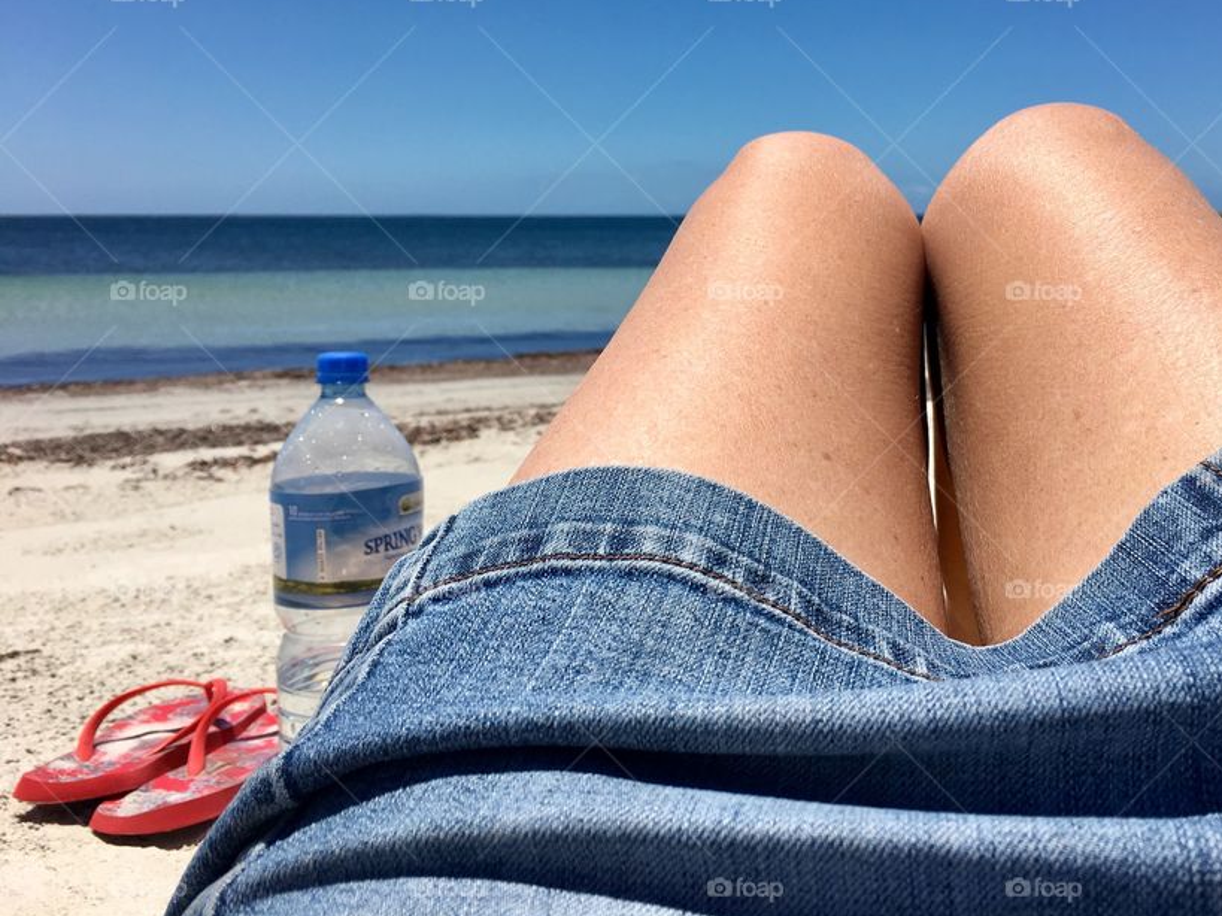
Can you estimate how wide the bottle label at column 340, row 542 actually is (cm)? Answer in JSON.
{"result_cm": 7.4}
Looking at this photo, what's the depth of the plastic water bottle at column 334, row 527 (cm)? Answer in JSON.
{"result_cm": 95.0}
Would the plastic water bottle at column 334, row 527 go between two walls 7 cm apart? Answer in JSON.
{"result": false}
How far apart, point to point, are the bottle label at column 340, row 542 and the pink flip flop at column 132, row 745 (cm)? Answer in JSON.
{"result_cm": 18.2}
